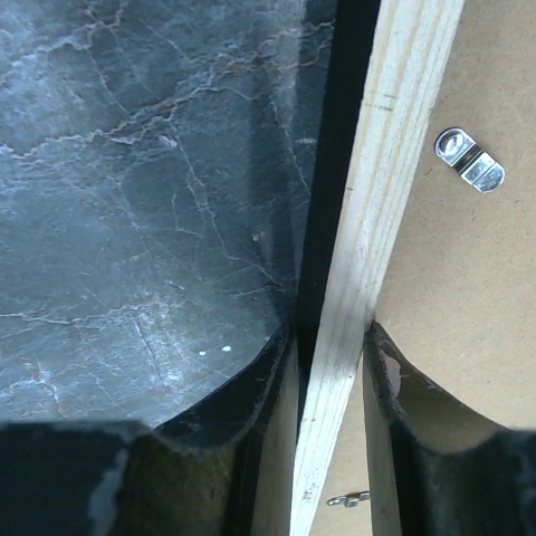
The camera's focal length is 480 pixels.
- L/R of the small metal clip at (459, 151) w.r.t. gripper: right
- gripper approach offset of the small metal clip at (459, 151): 1.8 cm
